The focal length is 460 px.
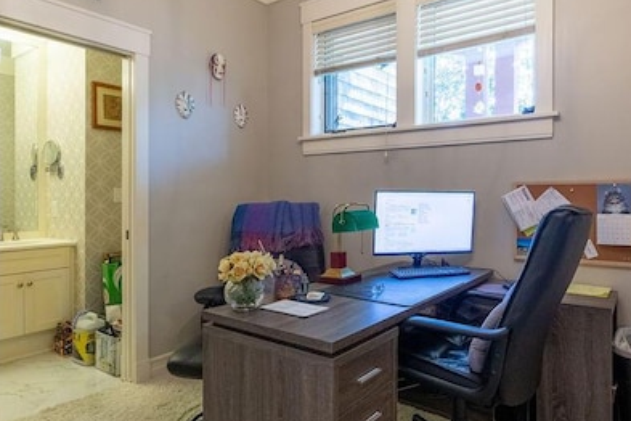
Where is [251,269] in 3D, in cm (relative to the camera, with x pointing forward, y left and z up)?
(169, 23, -21)

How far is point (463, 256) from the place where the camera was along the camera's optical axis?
2.70 metres

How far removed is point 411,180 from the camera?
9.57ft

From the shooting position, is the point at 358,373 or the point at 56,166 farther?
the point at 56,166

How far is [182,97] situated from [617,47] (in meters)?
2.58

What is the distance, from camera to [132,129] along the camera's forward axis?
289cm

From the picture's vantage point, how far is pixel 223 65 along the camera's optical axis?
3.36 metres

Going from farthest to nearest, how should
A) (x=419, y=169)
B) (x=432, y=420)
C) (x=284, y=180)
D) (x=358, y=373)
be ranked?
(x=284, y=180)
(x=419, y=169)
(x=432, y=420)
(x=358, y=373)

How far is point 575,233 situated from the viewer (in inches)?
59.5

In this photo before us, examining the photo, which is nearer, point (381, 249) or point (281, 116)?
point (381, 249)

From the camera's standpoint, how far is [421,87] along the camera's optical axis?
2.91 metres

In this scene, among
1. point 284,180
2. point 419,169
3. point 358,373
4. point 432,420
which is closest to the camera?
point 358,373

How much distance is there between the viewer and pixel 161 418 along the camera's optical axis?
2.51m

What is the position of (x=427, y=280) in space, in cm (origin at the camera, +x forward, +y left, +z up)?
(231, -57, -35)

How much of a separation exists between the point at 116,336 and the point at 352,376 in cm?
223

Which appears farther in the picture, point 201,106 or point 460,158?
point 201,106

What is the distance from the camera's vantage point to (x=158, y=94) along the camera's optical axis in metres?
2.99

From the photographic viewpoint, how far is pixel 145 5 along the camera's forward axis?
289 cm

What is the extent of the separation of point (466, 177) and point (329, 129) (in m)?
1.17

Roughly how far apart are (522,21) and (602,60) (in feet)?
1.63

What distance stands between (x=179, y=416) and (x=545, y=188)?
2.29 m

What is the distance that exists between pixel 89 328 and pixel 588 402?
311 cm

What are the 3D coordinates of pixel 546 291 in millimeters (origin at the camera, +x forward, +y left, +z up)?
(1554, -790, -273)
